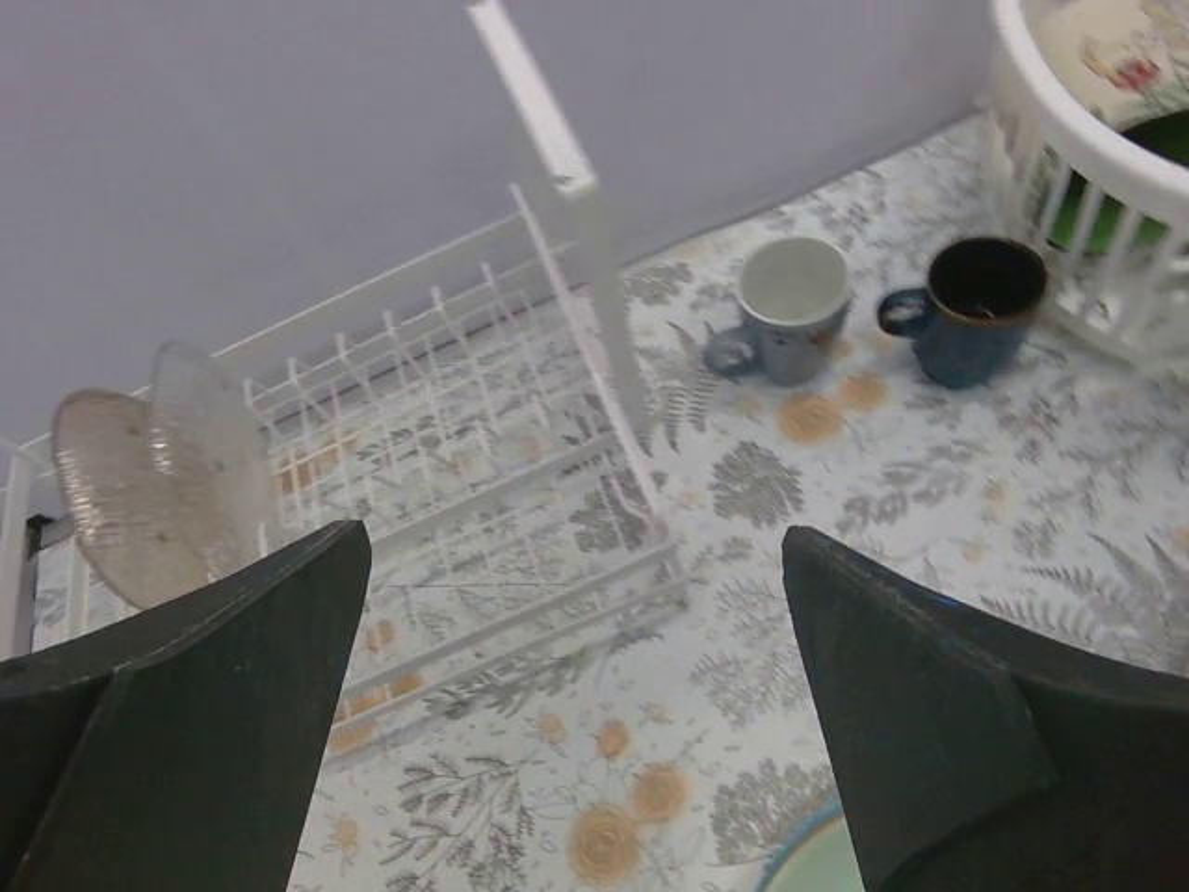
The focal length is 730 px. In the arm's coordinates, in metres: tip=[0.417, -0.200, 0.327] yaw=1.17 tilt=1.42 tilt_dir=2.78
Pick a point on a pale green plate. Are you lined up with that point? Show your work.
Pale green plate: at (818, 861)
Spot straight below the gripper: (697, 758)
Gap right in the image: about 0.057 m
Gap up in the image: about -0.051 m
Image right, in the arm's axes = (cos(yaw), sin(yaw)) = (cos(1.17), sin(1.17)) = (0.390, 0.921)
Image up, in the arm's axes = (-sin(yaw), cos(yaw)) = (-0.921, 0.390)
Move = gap right * image right + gap up * image up = 0.057 * (0.390, 0.921) + (-0.051) * (-0.921, 0.390) = (0.069, 0.033) m
New position = tip + move = (0.417, -0.200) + (0.069, 0.033) = (0.486, -0.167) m
Length of the move = sqrt(0.069^2 + 0.033^2) = 0.076 m
Lined up (within 0.02 m)? 0.076 >= 0.02, so no
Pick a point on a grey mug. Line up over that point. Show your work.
Grey mug: at (790, 307)
Spot straight below the gripper: (697, 758)
Gap right in the image: about 0.082 m
Gap up in the image: about 0.248 m
Image right, in the arm's axes = (cos(yaw), sin(yaw)) = (cos(1.17), sin(1.17)) = (0.390, 0.921)
Image up, in the arm's axes = (-sin(yaw), cos(yaw)) = (-0.921, 0.390)
Move = gap right * image right + gap up * image up = 0.082 * (0.390, 0.921) + 0.248 * (-0.921, 0.390) = (-0.196, 0.172) m
New position = tip + move = (0.417, -0.200) + (-0.196, 0.172) = (0.221, -0.028) m
Length of the move = sqrt((-0.196)^2 + 0.172^2) = 0.261 m
Lined up before moving (within 0.02 m)? 0.261 >= 0.02, so no
